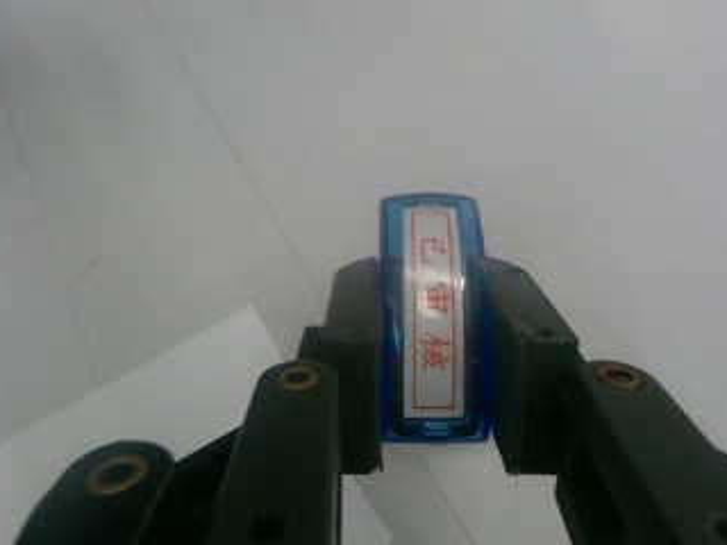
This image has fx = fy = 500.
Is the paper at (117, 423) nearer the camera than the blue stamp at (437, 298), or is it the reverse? blue stamp
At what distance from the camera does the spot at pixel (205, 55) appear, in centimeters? 27.9
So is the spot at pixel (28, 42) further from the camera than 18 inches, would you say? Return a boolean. false
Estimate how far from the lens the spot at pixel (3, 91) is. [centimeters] 27.4
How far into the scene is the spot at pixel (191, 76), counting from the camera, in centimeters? 27.2
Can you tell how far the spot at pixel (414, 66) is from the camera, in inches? 10.4
